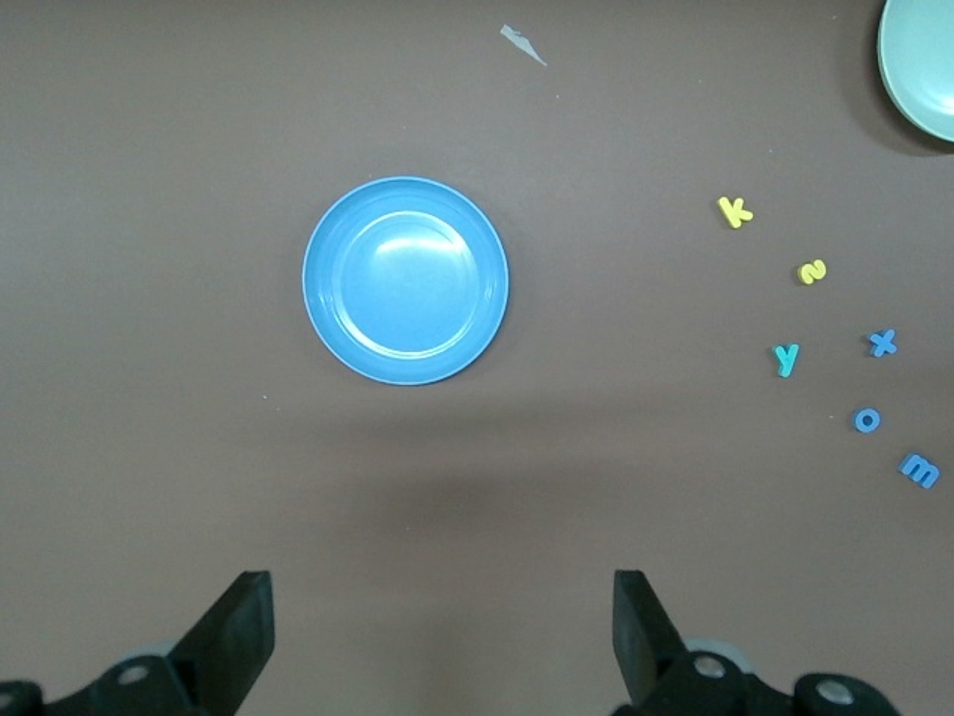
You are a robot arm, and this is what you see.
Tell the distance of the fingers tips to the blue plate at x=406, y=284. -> 43.7 centimeters
